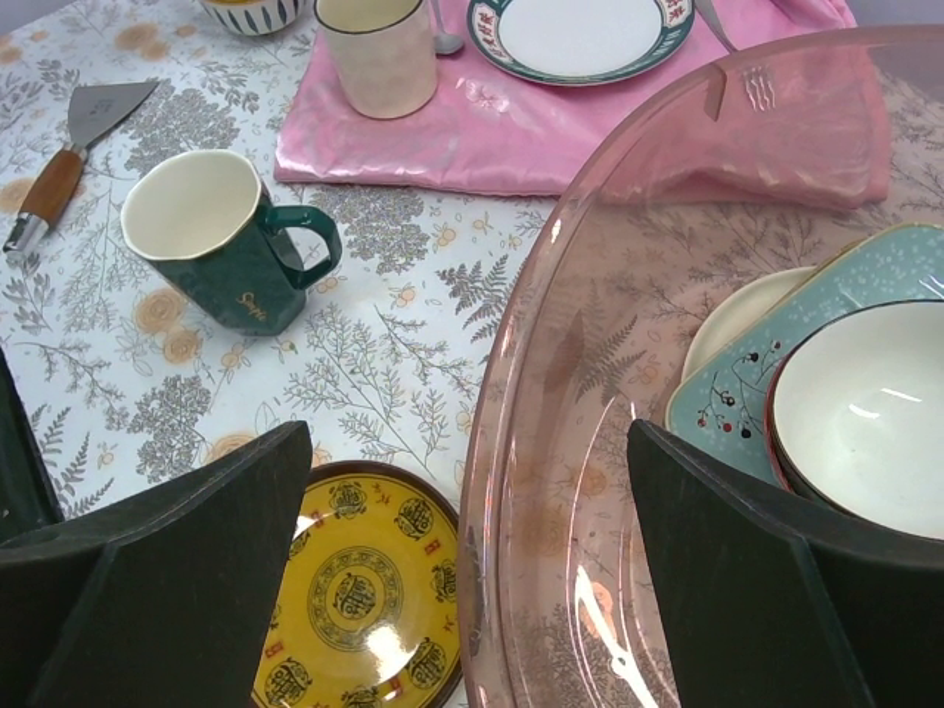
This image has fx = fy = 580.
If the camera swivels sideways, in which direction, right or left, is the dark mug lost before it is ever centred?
Right.

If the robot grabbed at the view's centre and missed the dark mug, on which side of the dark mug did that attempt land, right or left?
Right.

